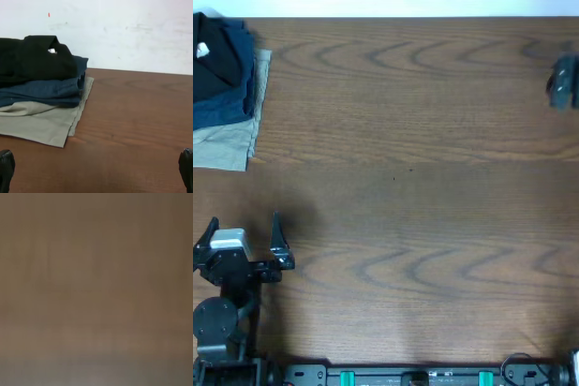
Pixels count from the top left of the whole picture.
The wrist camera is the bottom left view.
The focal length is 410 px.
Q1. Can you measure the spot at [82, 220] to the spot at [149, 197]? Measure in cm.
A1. 7.5 centimetres

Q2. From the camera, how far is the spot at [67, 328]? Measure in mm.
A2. 416 millimetres

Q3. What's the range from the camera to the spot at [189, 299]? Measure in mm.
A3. 399 millimetres

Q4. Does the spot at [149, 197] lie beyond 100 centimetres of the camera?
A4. nope

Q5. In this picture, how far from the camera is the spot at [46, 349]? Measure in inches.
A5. 16.4 inches

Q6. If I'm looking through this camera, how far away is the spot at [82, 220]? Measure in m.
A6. 0.429 metres

